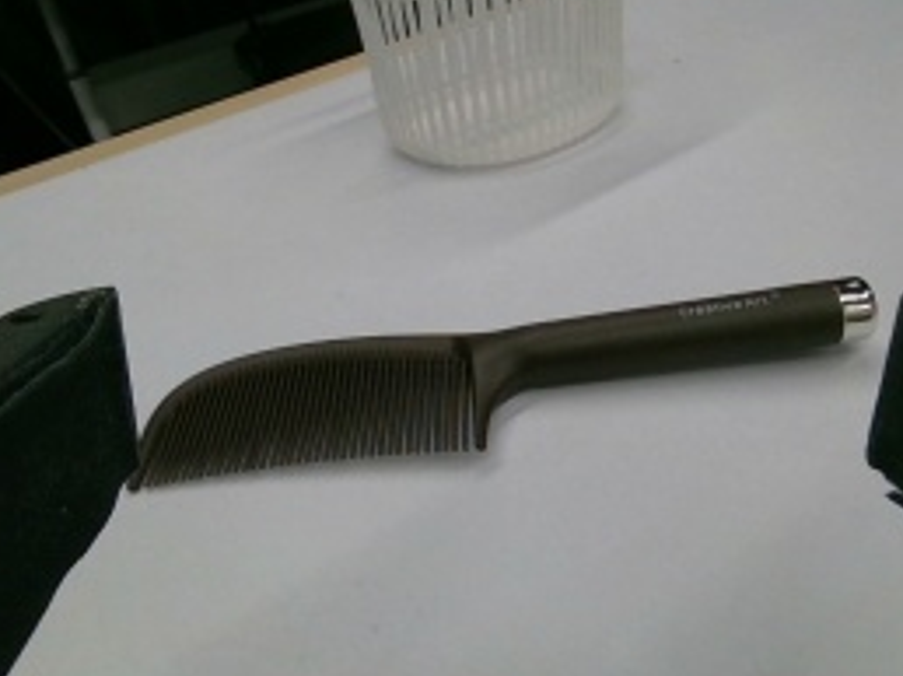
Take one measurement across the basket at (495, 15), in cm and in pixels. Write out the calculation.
Actual span: about 12.1 cm
Edges: (358, 31), (621, 31)
Apparent span = 621 - 358 = 263 px
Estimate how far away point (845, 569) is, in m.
0.17
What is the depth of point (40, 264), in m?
0.34
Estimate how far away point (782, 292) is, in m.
0.22
